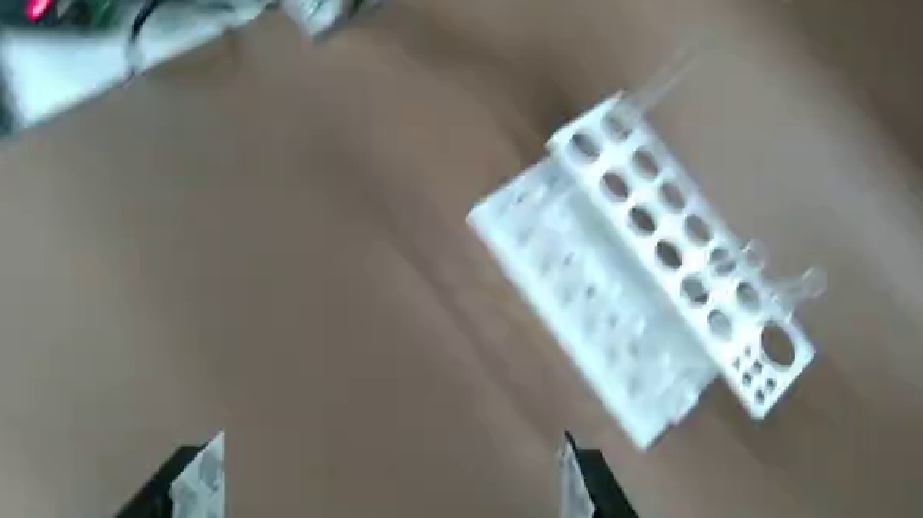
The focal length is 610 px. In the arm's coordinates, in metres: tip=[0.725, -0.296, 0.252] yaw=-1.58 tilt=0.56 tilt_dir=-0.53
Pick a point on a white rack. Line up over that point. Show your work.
White rack: pixel (652, 295)
Spot straight below the gripper: (300, 474)
Gap right in the image ~ 0.271 m
Gap up in the image ~ 0.138 m
Image right, in the arm's axes = (cos(yaw), sin(yaw)) = (cos(-1.58), sin(-1.58)) = (-0.009, -1.000)
Image up, in the arm's axes = (-sin(yaw), cos(yaw)) = (1.000, -0.009)
Move = gap right * image right + gap up * image up = 0.271 * (-0.009, -1.000) + 0.138 * (1.000, -0.009) = (0.136, -0.272) m
New position = tip + move = (0.725, -0.296) + (0.136, -0.272) = (0.861, -0.568) m
Distance to move = sqrt(0.136**2 + (-0.272)**2) = 0.304 m
Lined up before the move (within 0.02 m)? 0.304 >= 0.02, so no
